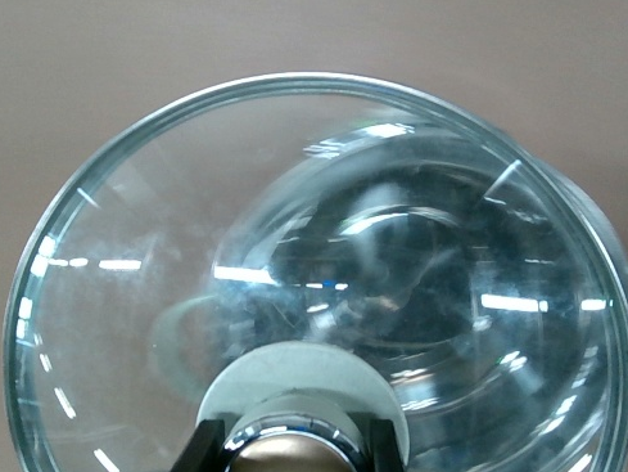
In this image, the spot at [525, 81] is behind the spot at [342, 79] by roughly 7.8 inches.
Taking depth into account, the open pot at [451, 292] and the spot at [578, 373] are 2.3 inches apart.
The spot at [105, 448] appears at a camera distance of 7.8 inches.
